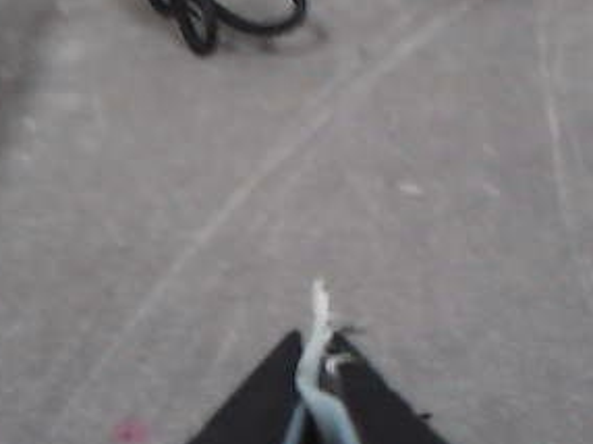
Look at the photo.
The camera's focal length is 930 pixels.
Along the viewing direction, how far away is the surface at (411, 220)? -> It's about 36.7 cm away.
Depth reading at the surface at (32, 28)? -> Looks like 53.9 cm.
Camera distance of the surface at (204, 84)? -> 47.1 cm, roughly.
